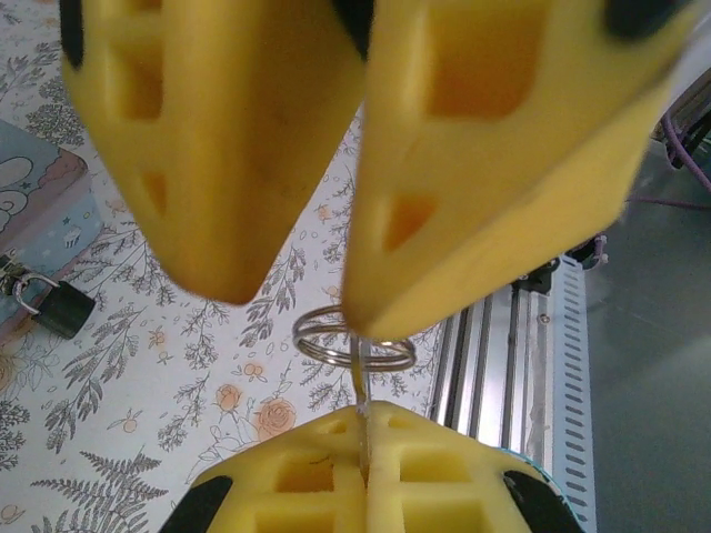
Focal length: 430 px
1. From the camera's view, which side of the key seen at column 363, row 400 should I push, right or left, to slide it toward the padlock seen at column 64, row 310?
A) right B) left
A
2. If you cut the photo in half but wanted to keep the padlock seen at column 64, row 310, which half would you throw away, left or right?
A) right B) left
A
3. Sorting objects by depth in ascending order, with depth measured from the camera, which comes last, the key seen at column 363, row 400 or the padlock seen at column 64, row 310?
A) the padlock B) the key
A
